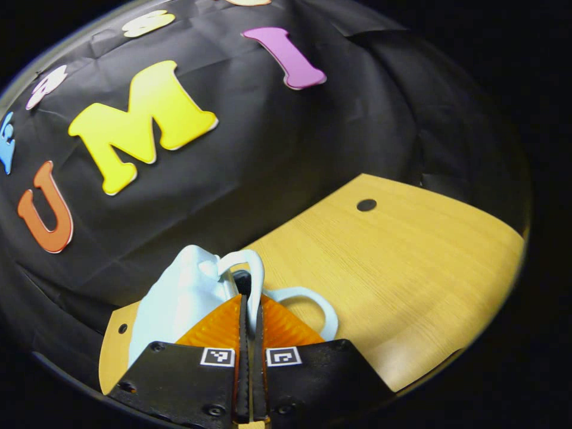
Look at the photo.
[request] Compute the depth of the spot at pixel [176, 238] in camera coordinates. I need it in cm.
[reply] approx. 40 cm
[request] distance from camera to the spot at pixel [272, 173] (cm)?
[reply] approx. 44 cm
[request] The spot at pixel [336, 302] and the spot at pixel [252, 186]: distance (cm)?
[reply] approx. 33 cm
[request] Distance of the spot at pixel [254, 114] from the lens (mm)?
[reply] approx. 368 mm
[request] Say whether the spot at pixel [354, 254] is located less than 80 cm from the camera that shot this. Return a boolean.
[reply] true
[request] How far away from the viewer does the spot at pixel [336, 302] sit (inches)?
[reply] approx. 11 in
